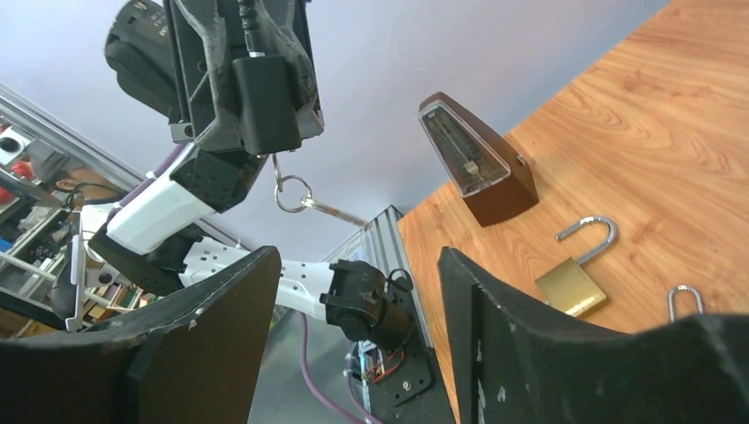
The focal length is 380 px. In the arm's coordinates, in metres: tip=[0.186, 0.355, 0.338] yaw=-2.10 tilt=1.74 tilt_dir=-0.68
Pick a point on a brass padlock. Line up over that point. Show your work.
Brass padlock: pixel (571, 291)
Where the gripper would land: below the image
Error right in the image ≈ 0.025 m
Error up in the image ≈ 0.167 m
Image right, in the arm's axes = (cos(yaw), sin(yaw)) = (cos(-2.10), sin(-2.10)) = (-0.505, -0.863)
Image up, in the arm's axes = (-sin(yaw), cos(yaw)) = (0.863, -0.505)
Move = error right × image right + error up × image up = 0.025 × (-0.505, -0.863) + 0.167 × (0.863, -0.505) = (0.131, -0.106) m
Target = tip + move = (0.186, 0.355) + (0.131, -0.106) = (0.317, 0.249) m
Length of the move = √(0.131² + (-0.106)²) = 0.169 m
Lined up already (within 0.02 m)? 0.169 ≥ 0.02, so no
